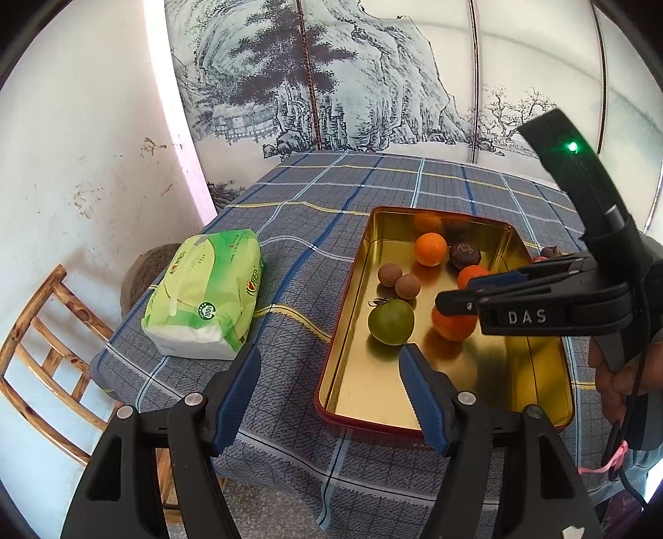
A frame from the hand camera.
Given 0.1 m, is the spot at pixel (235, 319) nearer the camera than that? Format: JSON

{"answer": false}

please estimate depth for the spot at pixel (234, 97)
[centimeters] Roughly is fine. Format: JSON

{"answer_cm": 64}

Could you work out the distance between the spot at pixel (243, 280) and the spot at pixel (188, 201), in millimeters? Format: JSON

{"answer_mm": 934}

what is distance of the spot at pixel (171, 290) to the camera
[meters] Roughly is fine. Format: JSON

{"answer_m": 0.20}

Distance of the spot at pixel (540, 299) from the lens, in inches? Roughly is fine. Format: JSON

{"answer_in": 3}

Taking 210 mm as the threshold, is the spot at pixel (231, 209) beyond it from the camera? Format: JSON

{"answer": true}

